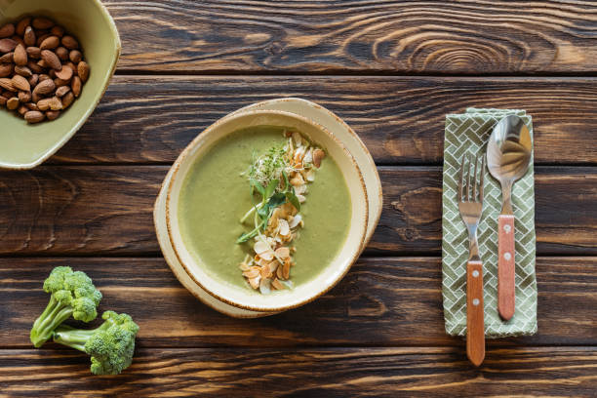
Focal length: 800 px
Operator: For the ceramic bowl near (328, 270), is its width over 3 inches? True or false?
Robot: True
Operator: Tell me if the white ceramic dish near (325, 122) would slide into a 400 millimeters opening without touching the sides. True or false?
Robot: True
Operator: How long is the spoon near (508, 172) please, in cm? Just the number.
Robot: 19.8
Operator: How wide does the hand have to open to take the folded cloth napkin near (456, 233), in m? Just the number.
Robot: 0.088
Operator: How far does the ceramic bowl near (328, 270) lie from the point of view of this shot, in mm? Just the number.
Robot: 734
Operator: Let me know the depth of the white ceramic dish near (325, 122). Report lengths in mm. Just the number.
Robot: 748
